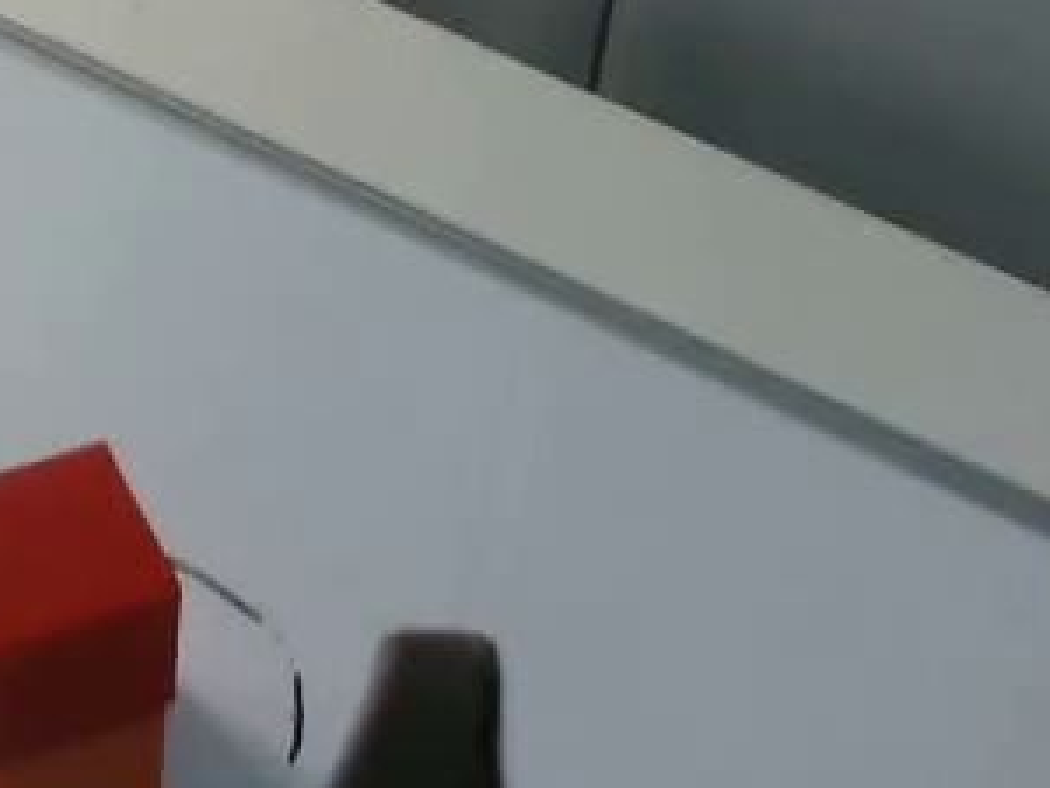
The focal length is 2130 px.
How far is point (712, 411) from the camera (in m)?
0.698
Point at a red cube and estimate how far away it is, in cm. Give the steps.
Location: (47, 576)
Edge pixels: (5, 474), (94, 732)
Size in pixels = sqrt((94 - 5)**2 + (732 - 474)**2) = 273 px
Actual size ~ 6.6 cm
Depth = focal length * actual size / size in pixels = 2130 * 6.6 / 273 = 51.5 cm
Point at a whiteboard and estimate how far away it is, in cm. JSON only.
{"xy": [855, 723], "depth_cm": 61.0}
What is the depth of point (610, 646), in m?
0.619
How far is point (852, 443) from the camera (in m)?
0.695
